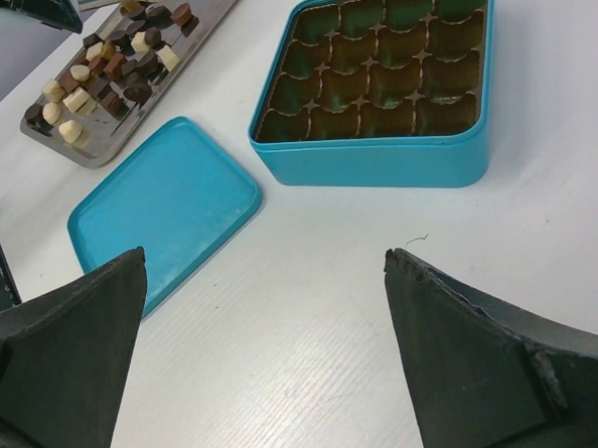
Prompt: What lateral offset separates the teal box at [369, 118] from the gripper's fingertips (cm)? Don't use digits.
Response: eight centimetres right

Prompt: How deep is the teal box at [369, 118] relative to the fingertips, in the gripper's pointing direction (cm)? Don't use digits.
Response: nineteen centimetres

